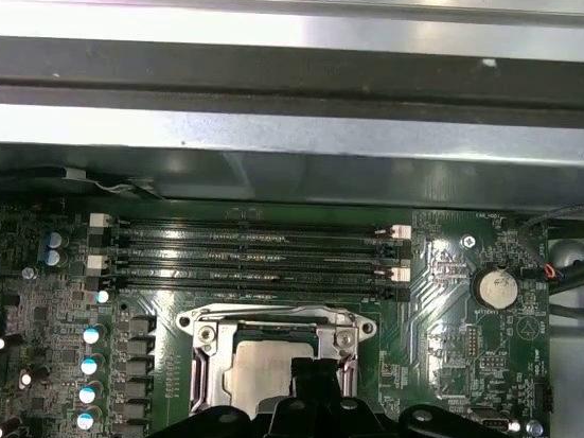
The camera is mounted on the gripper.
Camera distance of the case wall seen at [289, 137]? It's 73 mm away.
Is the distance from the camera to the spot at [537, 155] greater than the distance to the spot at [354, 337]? No.
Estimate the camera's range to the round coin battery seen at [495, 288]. Close to 215 mm.
